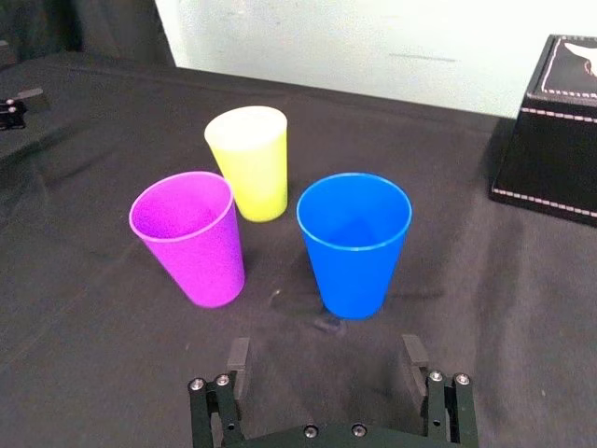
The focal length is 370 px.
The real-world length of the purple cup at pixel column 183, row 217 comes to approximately 9 cm.
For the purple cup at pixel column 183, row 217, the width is 6 cm.
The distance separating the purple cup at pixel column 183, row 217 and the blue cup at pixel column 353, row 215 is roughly 12 cm.
